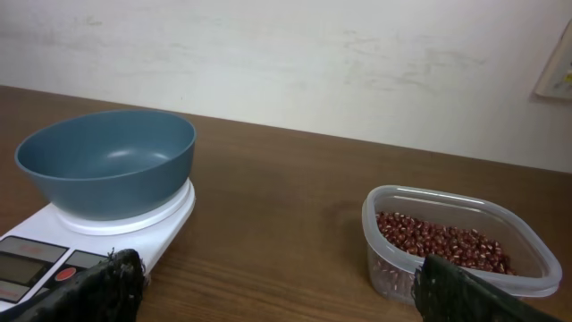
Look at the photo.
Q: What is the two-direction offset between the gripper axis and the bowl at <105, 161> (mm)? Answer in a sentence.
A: To center the bowl at <105, 161> on the tool axis, the gripper moves 230 millimetres left and 84 millimetres down.
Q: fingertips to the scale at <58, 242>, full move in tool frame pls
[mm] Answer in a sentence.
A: The gripper should go 222 millimetres left, 120 millimetres down and 150 millimetres forward.
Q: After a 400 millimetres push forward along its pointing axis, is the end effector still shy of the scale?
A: No
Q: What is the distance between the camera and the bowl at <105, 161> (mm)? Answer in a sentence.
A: The depth is 371 millimetres.
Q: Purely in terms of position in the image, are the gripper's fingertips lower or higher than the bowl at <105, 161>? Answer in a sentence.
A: The gripper's fingertips are lower in the image.
